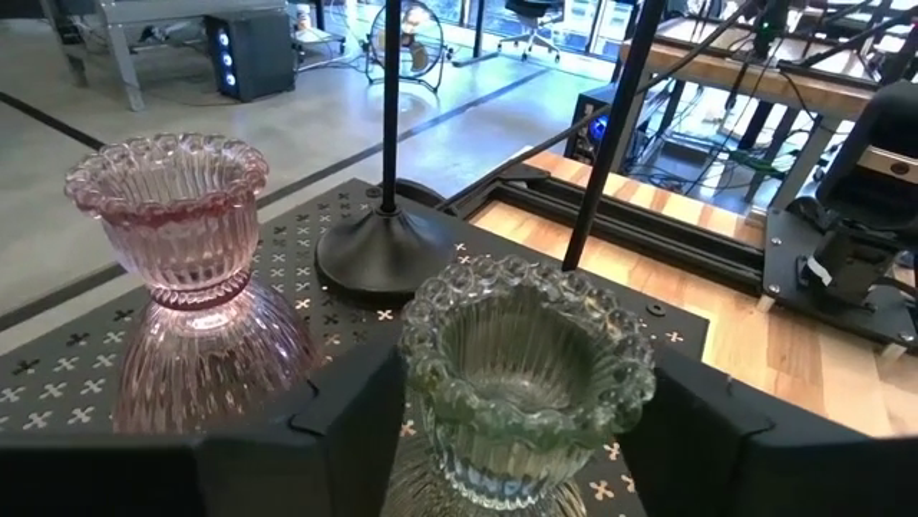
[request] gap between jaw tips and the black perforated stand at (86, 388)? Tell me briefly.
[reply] It's 15.1 centimeters.
